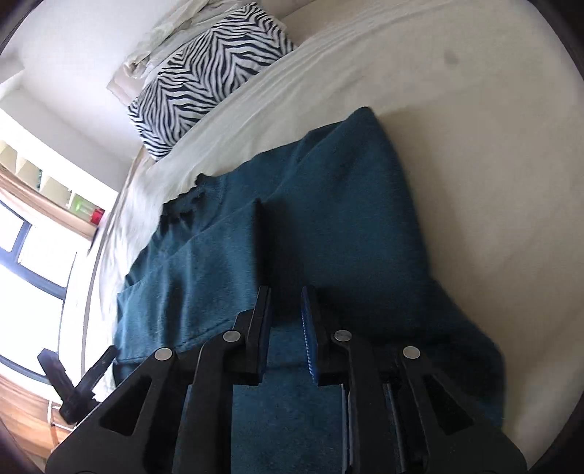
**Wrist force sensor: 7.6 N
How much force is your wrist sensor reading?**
My wrist force sensor reads 7.6 N.

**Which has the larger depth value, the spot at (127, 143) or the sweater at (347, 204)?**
The spot at (127, 143)

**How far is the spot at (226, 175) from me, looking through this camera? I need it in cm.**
25.0 centimeters

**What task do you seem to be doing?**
Folding a garment

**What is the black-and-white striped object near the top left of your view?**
A zebra-print pillow

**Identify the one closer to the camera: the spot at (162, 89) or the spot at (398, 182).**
The spot at (398, 182)

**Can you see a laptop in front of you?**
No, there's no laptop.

